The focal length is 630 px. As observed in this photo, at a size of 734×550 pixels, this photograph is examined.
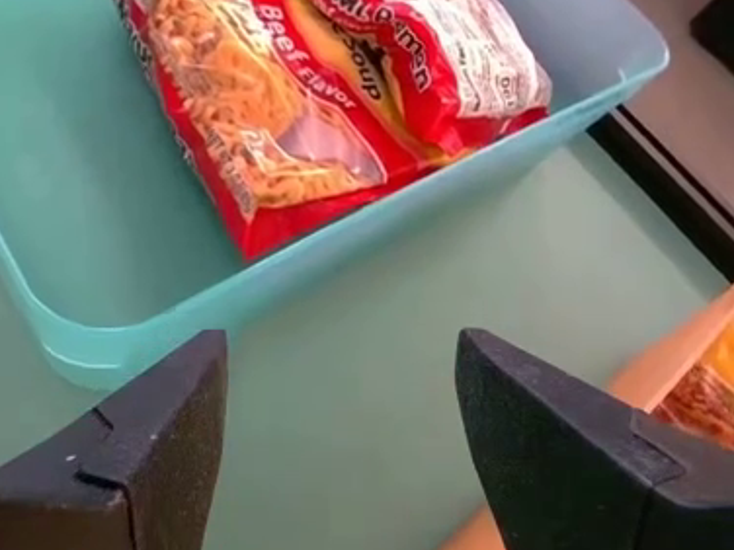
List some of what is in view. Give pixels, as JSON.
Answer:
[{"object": "teal bin", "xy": [260, 289]}]

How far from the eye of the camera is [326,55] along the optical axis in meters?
0.231

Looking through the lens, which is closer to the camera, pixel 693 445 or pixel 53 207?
pixel 693 445

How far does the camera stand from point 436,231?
0.260 meters

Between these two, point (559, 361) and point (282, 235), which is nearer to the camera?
point (282, 235)

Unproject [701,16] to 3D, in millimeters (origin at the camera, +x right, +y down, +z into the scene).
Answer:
(1143, -891, 2301)

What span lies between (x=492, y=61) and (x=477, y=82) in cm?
1.7

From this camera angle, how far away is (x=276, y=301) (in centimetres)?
20.9

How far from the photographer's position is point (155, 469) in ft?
0.209

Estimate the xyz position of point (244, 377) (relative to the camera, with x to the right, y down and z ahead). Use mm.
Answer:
(-39, 32, 200)

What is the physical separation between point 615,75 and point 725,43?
7.871 ft

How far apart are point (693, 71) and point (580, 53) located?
2.223m

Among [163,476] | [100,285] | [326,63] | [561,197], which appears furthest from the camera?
[561,197]

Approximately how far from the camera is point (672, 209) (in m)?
0.318

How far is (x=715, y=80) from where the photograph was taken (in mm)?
2214

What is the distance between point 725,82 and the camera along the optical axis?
7.334ft

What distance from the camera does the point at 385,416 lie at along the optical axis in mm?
212
